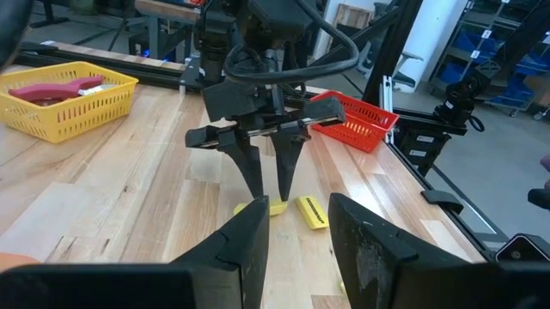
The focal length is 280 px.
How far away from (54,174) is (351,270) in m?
0.354

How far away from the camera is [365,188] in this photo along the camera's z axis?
41.7cm

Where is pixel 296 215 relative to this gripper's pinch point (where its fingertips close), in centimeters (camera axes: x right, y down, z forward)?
(1.3, 5.1, 22.6)

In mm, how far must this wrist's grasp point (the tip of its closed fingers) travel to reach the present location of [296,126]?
193

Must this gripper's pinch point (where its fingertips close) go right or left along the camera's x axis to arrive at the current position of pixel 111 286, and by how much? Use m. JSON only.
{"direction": "left", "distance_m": 0.031}

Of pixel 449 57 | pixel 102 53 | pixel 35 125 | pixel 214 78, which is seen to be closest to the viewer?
pixel 35 125

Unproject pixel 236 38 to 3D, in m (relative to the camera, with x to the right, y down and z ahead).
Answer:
(-0.043, -0.128, 0.298)

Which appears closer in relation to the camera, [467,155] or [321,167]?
[321,167]

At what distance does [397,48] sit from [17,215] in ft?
2.163

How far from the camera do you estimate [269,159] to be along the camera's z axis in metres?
0.432

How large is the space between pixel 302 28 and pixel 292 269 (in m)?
0.223

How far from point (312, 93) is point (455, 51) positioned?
4.444 metres

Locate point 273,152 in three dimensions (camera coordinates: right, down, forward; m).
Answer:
(-0.005, -0.008, 0.453)

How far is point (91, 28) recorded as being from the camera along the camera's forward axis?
380.1 centimetres

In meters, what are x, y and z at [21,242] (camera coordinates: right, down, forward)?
(-0.217, 0.073, 0.235)

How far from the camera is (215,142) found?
0.325 m

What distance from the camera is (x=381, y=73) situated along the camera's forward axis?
2.009 ft

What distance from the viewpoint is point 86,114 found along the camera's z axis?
372mm

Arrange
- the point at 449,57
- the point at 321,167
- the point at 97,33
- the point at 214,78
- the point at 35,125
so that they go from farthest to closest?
the point at 449,57 > the point at 97,33 > the point at 214,78 > the point at 321,167 > the point at 35,125

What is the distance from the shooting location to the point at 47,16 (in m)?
3.663

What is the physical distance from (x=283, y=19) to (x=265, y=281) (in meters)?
0.231

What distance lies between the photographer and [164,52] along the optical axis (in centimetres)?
201.2

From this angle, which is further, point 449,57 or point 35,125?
point 449,57

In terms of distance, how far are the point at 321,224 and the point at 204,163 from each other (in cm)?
18.0

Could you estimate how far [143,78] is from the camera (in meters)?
0.575

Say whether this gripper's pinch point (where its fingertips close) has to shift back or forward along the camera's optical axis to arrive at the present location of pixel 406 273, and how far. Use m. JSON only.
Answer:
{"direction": "back", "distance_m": 0.054}

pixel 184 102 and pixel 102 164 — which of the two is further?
pixel 184 102
